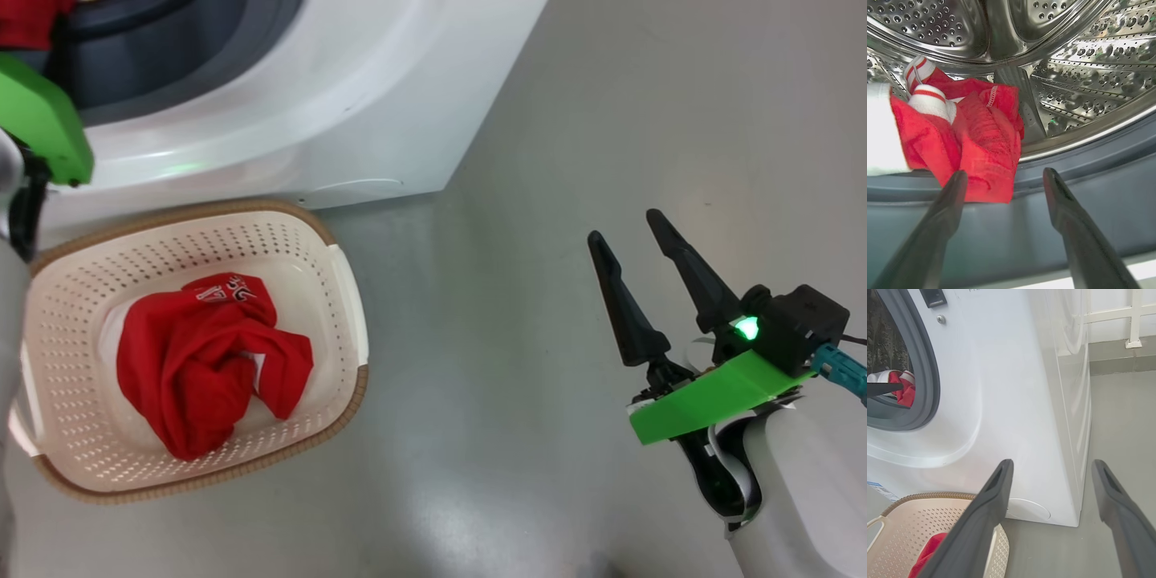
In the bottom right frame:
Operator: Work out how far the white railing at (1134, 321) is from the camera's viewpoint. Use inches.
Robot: 26.5 inches, roughly.
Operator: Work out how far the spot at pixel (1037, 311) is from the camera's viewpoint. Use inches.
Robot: 6.2 inches, roughly.
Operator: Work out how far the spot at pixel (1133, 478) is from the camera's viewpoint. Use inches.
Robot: 16.6 inches, roughly.
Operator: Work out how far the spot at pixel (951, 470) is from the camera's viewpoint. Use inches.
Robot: 14.3 inches, roughly.
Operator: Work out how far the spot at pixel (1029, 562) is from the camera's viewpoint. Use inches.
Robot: 14.9 inches, roughly.
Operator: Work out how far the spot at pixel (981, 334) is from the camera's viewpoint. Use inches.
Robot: 6.7 inches, roughly.
